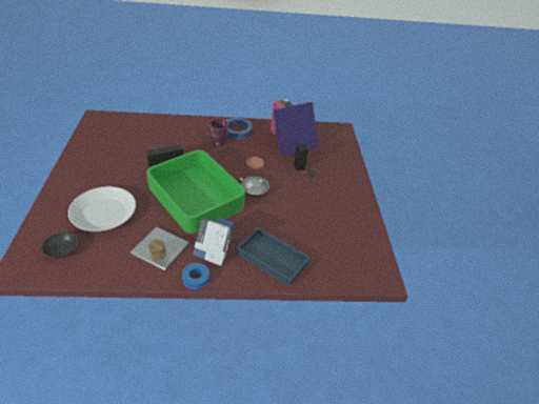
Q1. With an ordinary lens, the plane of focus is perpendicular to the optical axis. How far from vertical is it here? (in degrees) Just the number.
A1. 43

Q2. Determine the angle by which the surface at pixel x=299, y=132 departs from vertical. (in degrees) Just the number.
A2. 30

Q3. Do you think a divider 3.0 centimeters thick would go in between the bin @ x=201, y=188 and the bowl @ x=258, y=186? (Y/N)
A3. N

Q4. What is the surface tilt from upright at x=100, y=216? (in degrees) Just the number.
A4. 90

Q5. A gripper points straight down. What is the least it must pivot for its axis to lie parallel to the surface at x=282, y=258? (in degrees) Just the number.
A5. 90

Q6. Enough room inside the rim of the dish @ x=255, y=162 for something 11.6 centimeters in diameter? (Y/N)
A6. N

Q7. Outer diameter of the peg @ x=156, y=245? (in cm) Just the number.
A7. 4.1

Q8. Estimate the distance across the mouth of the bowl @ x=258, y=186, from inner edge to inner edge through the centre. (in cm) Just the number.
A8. 8.0

